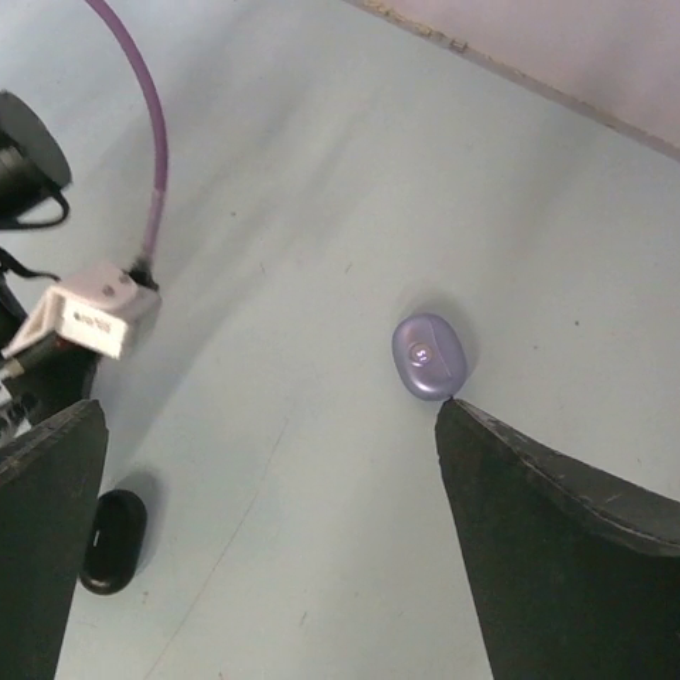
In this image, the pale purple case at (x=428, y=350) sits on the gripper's right.
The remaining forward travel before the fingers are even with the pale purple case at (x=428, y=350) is 0.19 metres.
